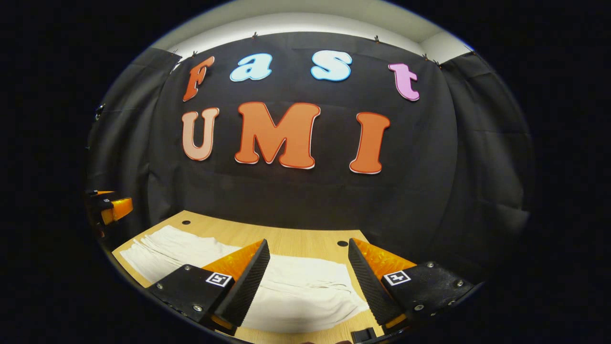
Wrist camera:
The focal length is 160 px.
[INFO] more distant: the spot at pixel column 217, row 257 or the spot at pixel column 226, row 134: The spot at pixel column 226, row 134.
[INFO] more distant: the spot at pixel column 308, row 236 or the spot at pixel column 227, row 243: The spot at pixel column 308, row 236.
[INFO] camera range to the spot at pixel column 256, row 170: 0.63 metres.
